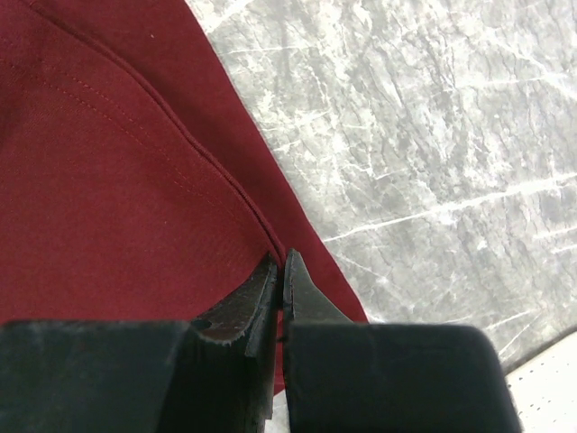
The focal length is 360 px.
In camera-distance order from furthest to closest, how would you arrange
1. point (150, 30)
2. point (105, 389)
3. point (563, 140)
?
point (563, 140), point (150, 30), point (105, 389)

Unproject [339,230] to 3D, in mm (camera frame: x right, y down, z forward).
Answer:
(27, 10, 221)

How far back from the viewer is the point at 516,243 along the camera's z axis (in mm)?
263

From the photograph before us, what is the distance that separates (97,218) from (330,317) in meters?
0.141

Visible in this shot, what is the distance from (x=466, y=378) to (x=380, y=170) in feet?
0.634

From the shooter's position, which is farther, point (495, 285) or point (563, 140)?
point (495, 285)

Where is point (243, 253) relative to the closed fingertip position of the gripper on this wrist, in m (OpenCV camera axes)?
(-0.022, 0.003, 0.041)

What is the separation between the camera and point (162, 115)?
16.4 centimetres

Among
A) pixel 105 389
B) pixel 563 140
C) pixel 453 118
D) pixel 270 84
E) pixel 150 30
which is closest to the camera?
pixel 105 389

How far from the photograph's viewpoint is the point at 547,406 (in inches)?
12.82

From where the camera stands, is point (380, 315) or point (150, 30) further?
point (380, 315)

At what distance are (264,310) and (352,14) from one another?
164mm

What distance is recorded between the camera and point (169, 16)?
15.7 centimetres

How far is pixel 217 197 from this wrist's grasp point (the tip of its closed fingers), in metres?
0.054

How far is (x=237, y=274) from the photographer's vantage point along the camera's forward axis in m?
0.192

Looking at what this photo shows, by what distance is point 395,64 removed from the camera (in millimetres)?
197

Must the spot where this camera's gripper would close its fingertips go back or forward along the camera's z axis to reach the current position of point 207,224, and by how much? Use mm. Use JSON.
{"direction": "forward", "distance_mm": 34}

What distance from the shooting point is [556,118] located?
23.6 cm

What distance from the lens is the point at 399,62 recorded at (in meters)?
0.198

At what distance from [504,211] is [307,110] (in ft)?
0.533

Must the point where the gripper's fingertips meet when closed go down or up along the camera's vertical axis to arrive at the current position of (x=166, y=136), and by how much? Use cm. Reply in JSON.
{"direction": "up", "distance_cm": 5.5}

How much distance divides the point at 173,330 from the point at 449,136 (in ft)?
0.734

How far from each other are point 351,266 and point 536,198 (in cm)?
14.7

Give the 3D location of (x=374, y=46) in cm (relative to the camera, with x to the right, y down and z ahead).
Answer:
(4.3, -9.1, 19.1)

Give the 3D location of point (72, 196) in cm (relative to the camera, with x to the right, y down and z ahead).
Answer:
(-10.7, -0.9, 16.8)

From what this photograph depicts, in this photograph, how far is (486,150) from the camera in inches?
9.07
